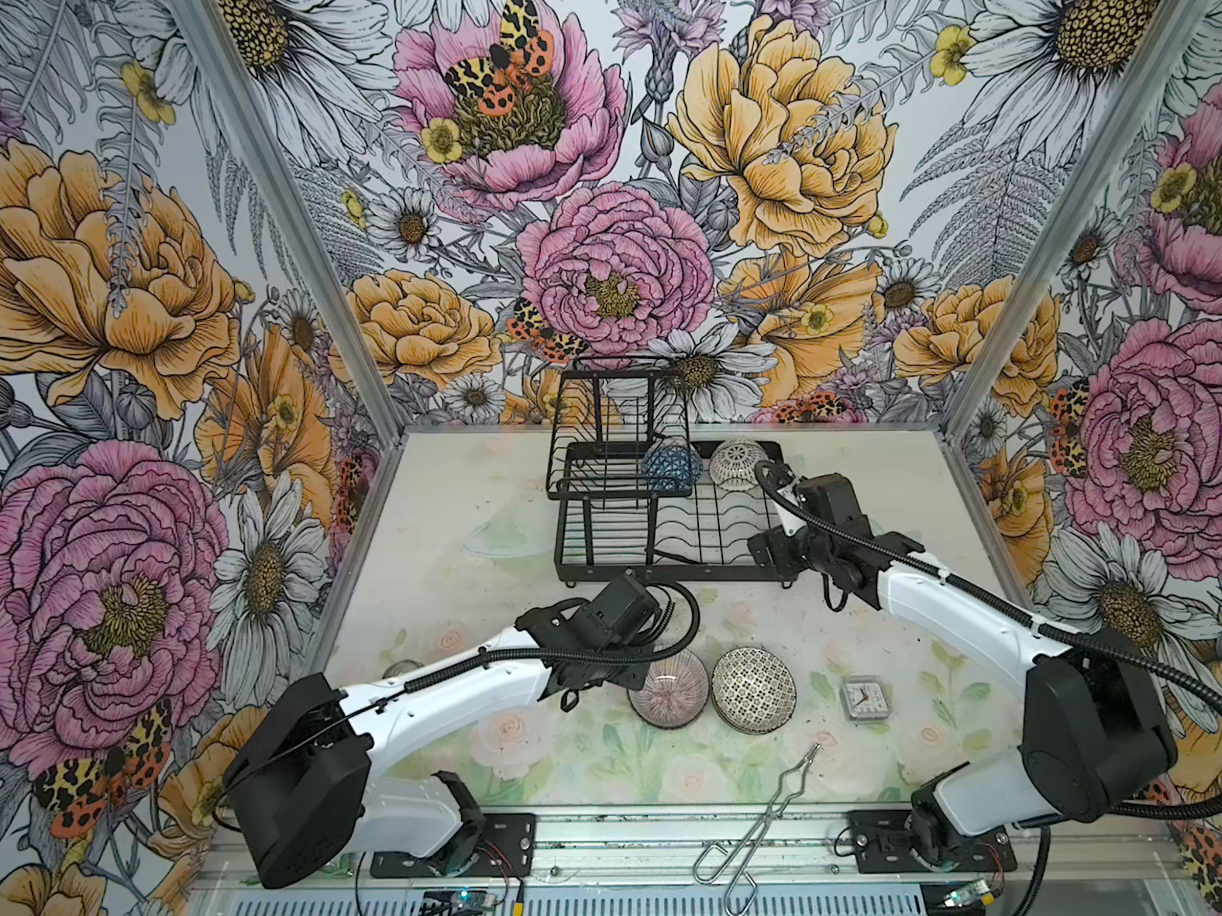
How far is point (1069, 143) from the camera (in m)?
0.861
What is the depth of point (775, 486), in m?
0.801
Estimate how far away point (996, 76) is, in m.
0.799
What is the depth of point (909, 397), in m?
1.233
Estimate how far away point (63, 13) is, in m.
0.568
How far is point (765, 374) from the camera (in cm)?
118.0
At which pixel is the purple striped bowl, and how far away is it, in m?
(673, 695), 0.854 m
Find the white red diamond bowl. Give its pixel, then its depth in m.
(733, 461), 1.132 m
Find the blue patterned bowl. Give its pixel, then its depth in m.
(672, 463), 1.132 m
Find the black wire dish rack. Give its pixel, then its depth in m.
(662, 504), 1.090 m
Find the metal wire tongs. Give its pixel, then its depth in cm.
(719, 863), 74.6 cm
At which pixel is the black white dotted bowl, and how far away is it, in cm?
(754, 690), 85.7 cm
